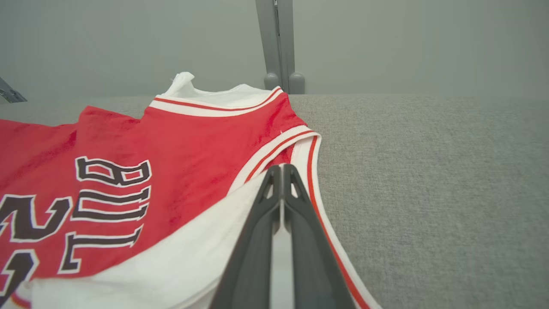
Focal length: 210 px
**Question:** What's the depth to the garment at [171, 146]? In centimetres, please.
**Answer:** 18.4 centimetres

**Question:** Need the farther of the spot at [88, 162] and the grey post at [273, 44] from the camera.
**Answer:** The grey post at [273, 44]

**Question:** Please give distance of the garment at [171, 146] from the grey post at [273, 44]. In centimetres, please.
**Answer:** 37.9 centimetres

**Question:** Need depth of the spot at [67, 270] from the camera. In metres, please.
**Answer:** 0.123 metres

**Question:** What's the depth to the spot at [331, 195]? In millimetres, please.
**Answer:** 148 millimetres

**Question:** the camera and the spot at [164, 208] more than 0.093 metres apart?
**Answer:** Yes

